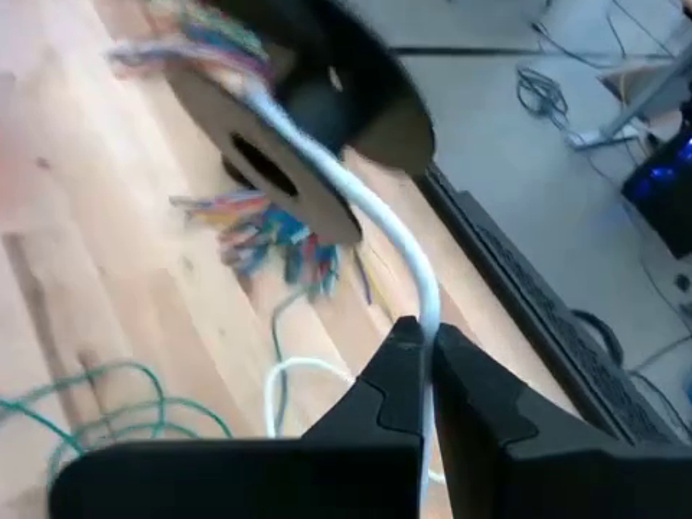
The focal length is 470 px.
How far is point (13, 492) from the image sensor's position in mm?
258

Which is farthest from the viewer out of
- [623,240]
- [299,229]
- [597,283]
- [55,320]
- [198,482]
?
[623,240]

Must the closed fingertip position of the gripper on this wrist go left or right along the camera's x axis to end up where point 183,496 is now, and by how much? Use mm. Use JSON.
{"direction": "left", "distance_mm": 32}

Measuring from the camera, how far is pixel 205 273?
0.36 meters

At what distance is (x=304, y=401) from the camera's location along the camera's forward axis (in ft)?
1.10

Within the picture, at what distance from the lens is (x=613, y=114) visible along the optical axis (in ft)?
8.65

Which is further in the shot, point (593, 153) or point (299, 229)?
point (593, 153)

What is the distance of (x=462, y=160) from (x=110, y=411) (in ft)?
5.74

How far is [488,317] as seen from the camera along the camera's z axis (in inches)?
17.21

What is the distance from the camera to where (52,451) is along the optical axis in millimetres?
272

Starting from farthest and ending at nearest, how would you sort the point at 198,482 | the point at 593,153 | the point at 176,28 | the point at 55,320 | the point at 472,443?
the point at 593,153 → the point at 176,28 → the point at 55,320 → the point at 472,443 → the point at 198,482

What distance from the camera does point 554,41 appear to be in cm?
294.5

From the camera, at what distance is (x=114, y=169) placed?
0.39m

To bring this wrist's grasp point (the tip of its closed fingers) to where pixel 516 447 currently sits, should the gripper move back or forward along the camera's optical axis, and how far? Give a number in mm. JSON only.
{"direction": "back", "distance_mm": 53}

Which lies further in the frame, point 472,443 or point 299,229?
point 299,229

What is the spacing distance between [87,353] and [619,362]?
1.67 meters

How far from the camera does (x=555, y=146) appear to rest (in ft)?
7.18

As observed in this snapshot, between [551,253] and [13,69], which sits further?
[551,253]

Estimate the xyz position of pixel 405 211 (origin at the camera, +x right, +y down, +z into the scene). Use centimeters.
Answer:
(6.3, -5.0, 47.7)

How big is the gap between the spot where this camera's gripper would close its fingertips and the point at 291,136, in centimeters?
5.9

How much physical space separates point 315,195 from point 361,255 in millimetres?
299

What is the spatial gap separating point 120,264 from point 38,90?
0.592 ft

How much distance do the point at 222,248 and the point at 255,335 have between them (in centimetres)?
7.7

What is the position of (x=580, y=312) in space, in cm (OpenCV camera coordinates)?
(84.2, 18.8, 160.0)

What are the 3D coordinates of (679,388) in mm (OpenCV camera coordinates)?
(1190, 460, 1550)

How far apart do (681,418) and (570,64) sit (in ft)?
7.40

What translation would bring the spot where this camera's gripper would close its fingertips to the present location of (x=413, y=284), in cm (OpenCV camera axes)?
(4.3, 0.4, 32.0)
